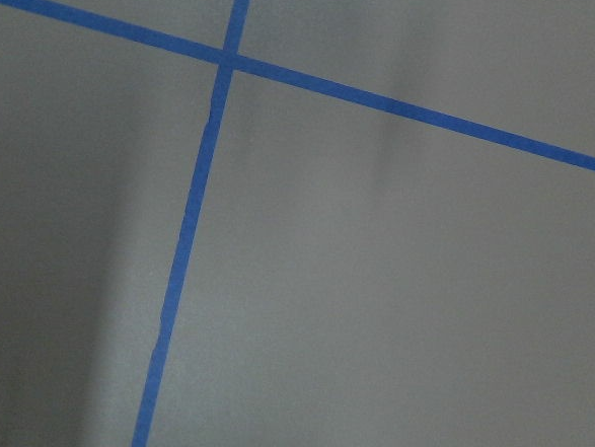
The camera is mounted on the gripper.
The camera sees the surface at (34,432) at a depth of 31.3 cm.
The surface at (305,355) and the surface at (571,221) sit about 23.0 cm from each other.
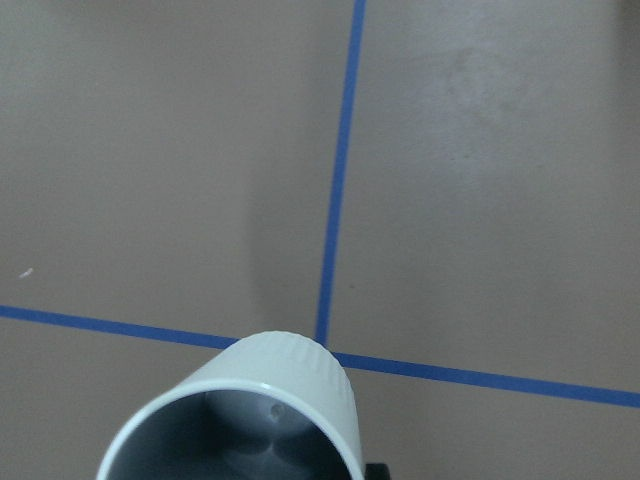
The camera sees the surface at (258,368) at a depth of 13.9 cm.
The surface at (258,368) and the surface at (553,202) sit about 28.7 cm from each other.
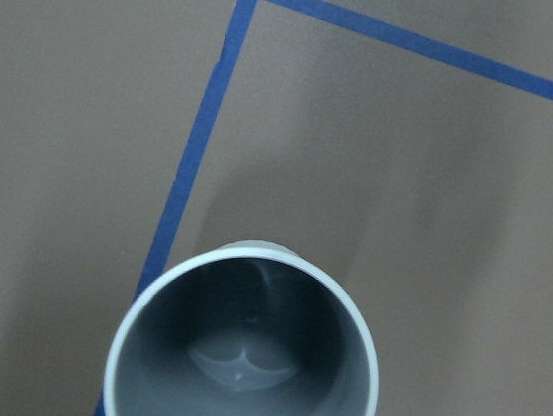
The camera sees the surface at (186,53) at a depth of 23.7 cm.
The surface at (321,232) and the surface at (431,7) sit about 13.4 cm from each other.
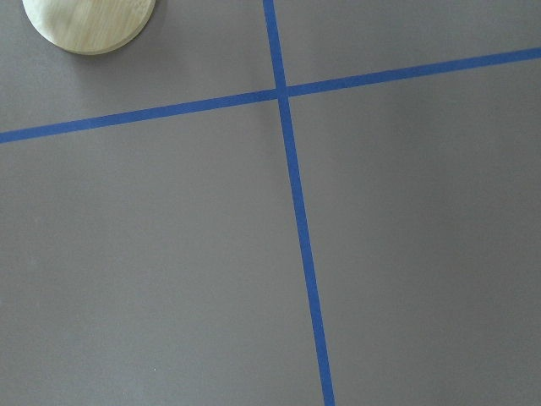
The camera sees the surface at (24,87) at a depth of 37.3 cm.
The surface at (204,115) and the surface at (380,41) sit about 17.8 cm from each other.
